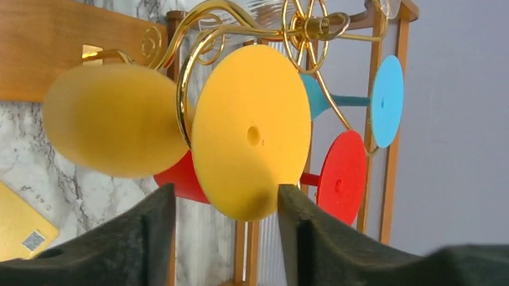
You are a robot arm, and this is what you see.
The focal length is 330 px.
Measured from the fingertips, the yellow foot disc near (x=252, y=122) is 0.033 metres away.
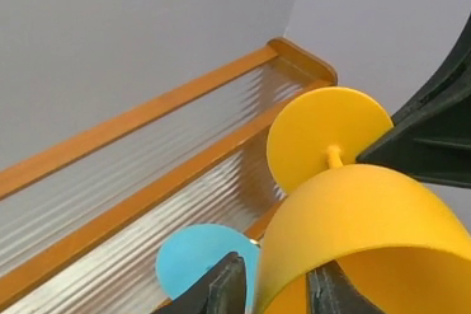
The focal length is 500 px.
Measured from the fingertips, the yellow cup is 0.038 metres away.
